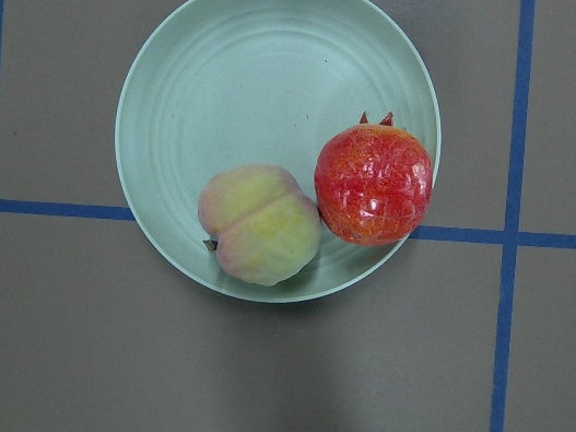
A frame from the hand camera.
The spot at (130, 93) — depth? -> 363 millimetres
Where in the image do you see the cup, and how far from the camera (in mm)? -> I can't find the cup in this picture.
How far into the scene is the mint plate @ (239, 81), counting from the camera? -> 376 millimetres
